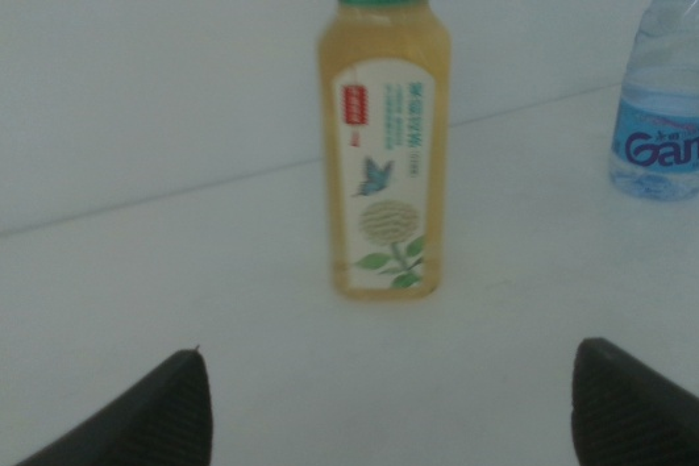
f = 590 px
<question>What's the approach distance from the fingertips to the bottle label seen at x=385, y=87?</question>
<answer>approx. 15.9 centimetres</answer>
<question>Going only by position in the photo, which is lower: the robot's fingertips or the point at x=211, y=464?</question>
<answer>the point at x=211, y=464</answer>
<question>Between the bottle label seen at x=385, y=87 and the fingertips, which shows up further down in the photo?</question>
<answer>the fingertips</answer>
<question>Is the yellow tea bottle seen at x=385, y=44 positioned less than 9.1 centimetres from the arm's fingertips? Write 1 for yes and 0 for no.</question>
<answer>0</answer>
